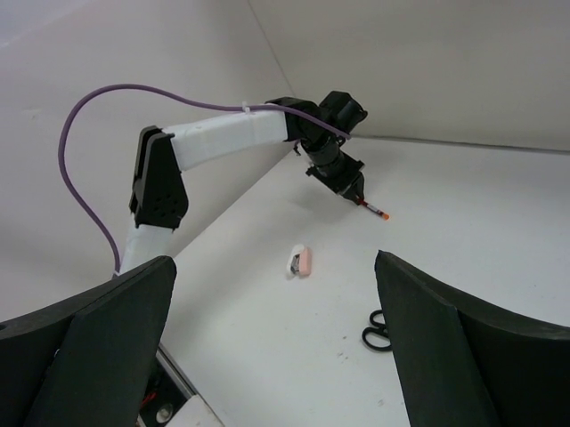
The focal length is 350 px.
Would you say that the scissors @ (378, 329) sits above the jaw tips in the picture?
no
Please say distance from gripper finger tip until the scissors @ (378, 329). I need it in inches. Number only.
16.5
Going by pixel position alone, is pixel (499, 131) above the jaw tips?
yes
